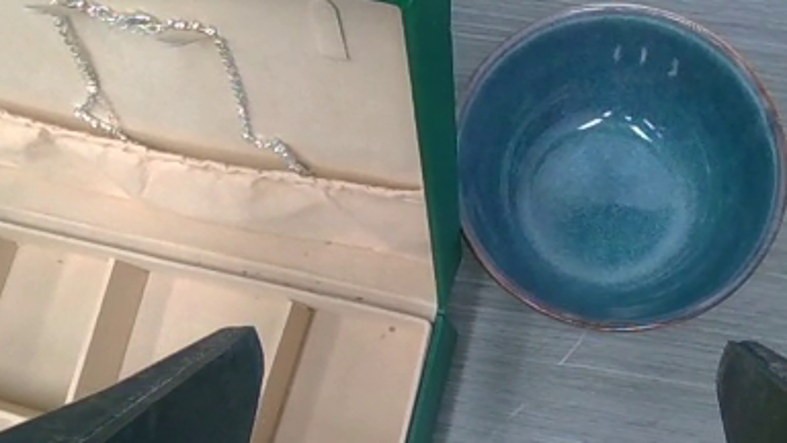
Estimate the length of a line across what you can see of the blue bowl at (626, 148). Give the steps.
Actual size ≈ 13.8 cm
Opposite edges: (624, 7), (624, 329)
Size in pixels = 329 − 7 = 322 px
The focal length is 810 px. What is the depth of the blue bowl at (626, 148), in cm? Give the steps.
Distance = focal length × actual size ÷ size in pixels = 810 × 13.8 ÷ 322 = 34.7 cm
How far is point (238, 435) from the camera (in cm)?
14.1
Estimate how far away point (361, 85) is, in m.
0.23
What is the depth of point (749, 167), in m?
0.34
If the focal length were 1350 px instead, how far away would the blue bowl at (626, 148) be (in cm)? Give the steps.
Distance = focal length × actual size ÷ size in pixels = 1350 × 13.8 ÷ 322 = 57.9 cm
